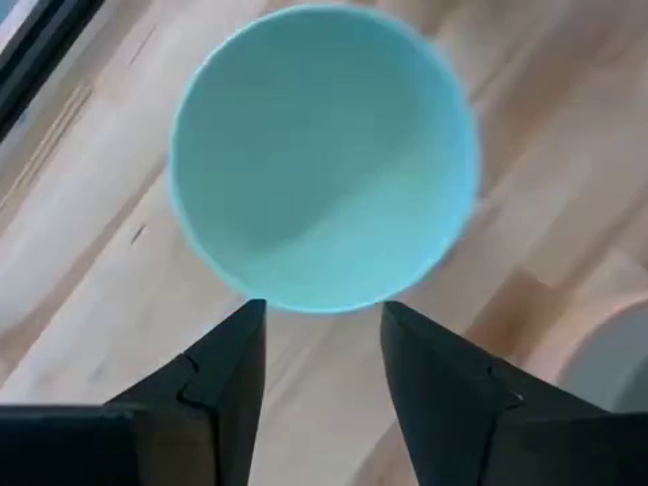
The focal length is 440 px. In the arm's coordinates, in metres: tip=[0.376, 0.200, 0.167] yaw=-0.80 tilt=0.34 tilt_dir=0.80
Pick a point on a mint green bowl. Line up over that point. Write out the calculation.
Mint green bowl: at (323, 161)
Where the gripper would land: (314, 281)
Gap right in the image ≈ 0.008 m
Gap up in the image ≈ 0.074 m
Image right, in the arm's axes = (cos(yaw), sin(yaw)) = (cos(-0.80), sin(-0.80)) = (0.697, -0.717)
Image up, in the arm's axes = (-sin(yaw), cos(yaw)) = (0.717, 0.697)
Move = gap right * image right + gap up * image up = 0.008 * (0.697, -0.717) + 0.074 * (0.717, 0.697) = (0.059, 0.046) m
Goal = tip + move = (0.376, 0.200) + (0.059, 0.046) = (0.435, 0.246) m
Length of the move = sqrt(0.059^2 + 0.046^2) = 0.075 m
Already lined up (within 0.02 m)? 0.075 >= 0.02, so no
